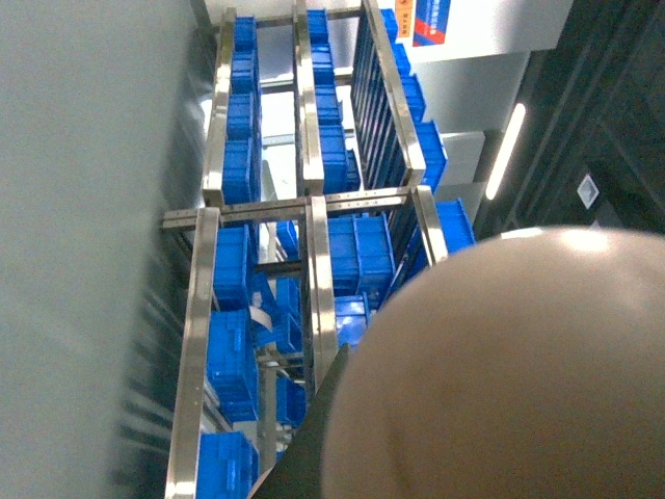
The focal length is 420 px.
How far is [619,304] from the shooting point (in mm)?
58

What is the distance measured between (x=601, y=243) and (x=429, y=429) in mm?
40

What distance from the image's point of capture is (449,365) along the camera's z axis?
0.061 metres

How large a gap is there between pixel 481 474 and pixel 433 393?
1.2 centimetres

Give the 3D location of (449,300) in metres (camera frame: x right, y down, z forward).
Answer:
(0.017, 0.007, 0.067)

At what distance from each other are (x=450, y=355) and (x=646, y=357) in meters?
0.025

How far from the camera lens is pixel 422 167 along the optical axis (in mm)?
2114

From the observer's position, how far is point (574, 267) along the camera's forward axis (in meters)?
0.063

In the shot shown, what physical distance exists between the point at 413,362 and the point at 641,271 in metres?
0.036

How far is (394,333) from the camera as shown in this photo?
7.0 centimetres

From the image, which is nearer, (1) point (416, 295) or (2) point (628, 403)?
(2) point (628, 403)

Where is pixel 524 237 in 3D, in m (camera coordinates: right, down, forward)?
(0.032, -0.004, 0.074)

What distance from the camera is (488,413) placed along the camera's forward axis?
55 mm

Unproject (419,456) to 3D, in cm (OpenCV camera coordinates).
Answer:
(1.1, 2.8, 5.8)

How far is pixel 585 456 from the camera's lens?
5.1 centimetres

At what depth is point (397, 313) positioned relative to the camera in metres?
0.073

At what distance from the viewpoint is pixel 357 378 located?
0.074m
